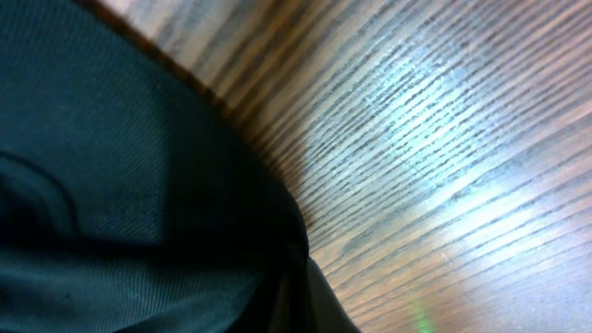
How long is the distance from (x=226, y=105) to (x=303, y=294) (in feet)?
0.17

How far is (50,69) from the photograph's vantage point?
0.07m

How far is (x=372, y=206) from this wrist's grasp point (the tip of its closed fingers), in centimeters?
3.8

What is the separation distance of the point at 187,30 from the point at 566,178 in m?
0.13

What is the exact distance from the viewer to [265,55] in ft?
0.24

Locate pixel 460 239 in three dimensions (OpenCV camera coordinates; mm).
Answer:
(68, 30, 121)

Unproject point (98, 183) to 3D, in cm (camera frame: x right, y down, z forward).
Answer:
(-6.1, 0.6, 9.4)

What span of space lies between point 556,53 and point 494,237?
0.247 ft

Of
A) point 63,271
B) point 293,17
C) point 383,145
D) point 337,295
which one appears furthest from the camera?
point 337,295

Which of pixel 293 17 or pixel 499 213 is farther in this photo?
pixel 499 213

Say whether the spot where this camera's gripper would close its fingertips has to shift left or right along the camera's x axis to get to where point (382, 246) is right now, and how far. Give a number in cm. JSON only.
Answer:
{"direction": "right", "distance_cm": 3.7}

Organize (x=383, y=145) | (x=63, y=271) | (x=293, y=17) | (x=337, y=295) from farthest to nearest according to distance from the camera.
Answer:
(x=337, y=295) > (x=63, y=271) > (x=383, y=145) > (x=293, y=17)

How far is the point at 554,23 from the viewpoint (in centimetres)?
6.9

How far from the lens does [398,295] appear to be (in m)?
0.15

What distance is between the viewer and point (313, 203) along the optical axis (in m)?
0.11

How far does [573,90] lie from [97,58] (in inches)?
4.80

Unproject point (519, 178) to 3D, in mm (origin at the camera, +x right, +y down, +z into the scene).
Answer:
(76, 4, 100)

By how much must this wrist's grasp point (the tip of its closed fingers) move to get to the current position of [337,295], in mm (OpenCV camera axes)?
(22, 31, 55)

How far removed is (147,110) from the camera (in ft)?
0.26

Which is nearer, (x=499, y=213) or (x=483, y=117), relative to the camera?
(x=483, y=117)

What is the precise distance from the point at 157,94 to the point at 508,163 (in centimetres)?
10.7

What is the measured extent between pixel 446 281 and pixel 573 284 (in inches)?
2.41

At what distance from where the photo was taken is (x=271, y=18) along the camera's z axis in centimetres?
6.8

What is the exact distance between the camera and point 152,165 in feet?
0.29

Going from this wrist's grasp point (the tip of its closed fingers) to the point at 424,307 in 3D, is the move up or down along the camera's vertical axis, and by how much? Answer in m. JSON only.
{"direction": "down", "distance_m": 0.041}

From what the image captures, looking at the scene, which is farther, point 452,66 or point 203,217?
point 203,217

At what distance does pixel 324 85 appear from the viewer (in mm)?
79
